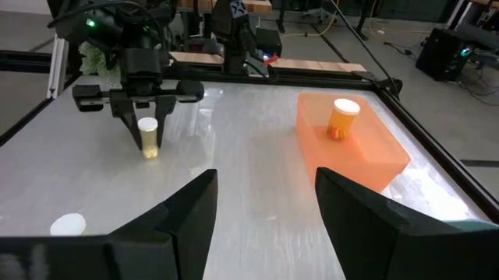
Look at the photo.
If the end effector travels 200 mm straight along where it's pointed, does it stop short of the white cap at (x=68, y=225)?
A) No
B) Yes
A
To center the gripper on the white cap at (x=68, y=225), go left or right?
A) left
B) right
A
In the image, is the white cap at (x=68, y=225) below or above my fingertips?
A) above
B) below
B
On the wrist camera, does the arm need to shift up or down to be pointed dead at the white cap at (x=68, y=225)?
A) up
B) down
B
